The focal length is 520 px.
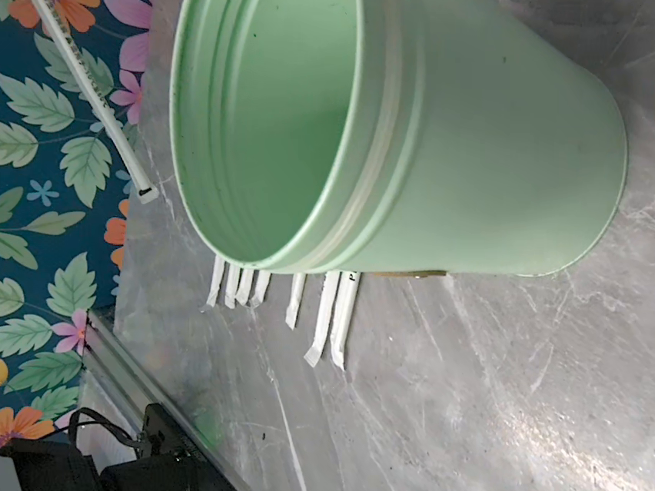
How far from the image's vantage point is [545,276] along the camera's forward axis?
24.8 centimetres

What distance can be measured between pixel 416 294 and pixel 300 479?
18.2 centimetres

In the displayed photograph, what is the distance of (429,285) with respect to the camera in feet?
1.028

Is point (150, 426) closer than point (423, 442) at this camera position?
No

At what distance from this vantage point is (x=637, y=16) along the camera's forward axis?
0.217 m

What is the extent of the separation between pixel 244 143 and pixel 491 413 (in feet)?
0.582

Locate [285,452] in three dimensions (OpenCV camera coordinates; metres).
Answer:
(-0.030, 0.154, 0.429)

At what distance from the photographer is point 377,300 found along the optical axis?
0.350m

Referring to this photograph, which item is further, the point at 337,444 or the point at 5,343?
the point at 5,343

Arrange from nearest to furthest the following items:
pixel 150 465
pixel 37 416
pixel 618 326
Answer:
pixel 618 326 < pixel 150 465 < pixel 37 416

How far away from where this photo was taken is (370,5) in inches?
5.06

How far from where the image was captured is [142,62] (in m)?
0.746

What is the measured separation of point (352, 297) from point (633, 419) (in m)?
0.207

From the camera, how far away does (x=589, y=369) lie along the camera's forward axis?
224mm

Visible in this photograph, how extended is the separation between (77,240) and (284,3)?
640mm

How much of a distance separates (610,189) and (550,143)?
5.8 cm

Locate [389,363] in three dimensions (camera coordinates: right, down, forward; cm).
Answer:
(4.2, 7.2, 33.8)

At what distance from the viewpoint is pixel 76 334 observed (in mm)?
806

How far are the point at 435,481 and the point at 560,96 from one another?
222mm

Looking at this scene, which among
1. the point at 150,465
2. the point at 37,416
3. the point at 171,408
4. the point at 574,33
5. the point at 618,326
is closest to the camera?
the point at 618,326

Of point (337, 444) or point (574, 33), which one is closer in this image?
point (574, 33)

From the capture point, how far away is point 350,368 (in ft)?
1.209

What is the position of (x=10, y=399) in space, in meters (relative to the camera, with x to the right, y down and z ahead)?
(-0.383, 0.189, 0.794)
